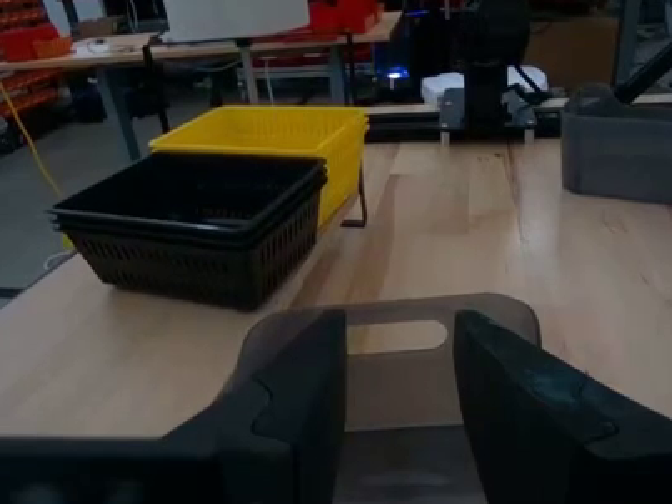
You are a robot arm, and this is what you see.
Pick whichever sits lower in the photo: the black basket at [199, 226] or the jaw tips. the jaw tips
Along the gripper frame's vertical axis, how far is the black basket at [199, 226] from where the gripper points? down by 0.040m
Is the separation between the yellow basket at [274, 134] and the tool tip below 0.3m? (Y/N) N
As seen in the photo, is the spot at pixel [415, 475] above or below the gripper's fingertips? below
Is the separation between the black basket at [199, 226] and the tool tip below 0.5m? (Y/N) Y
